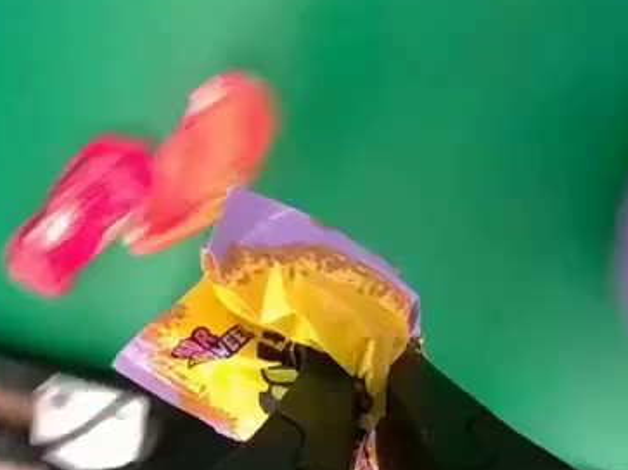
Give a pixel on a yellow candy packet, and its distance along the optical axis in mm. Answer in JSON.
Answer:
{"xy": [279, 323], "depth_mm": 96}

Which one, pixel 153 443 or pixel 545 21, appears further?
pixel 153 443

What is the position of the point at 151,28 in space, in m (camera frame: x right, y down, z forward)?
(-0.064, -0.081, 0.221)

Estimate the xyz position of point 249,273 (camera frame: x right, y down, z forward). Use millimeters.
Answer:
(-12, 7, 101)

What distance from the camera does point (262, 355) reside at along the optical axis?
0.103 meters

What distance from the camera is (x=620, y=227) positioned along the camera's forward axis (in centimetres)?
25.6

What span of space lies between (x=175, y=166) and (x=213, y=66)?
43mm

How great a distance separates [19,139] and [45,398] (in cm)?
12.7

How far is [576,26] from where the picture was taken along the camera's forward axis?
223 mm

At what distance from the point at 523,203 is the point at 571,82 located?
5.2 cm

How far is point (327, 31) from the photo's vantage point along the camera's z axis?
0.223 meters

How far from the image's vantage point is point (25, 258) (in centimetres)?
24.2

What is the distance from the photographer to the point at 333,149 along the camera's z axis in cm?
24.1

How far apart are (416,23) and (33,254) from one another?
186 millimetres

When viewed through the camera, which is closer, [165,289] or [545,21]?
[545,21]

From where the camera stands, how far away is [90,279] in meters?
0.266

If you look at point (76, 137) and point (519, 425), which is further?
point (519, 425)

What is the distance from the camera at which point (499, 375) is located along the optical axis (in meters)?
0.289
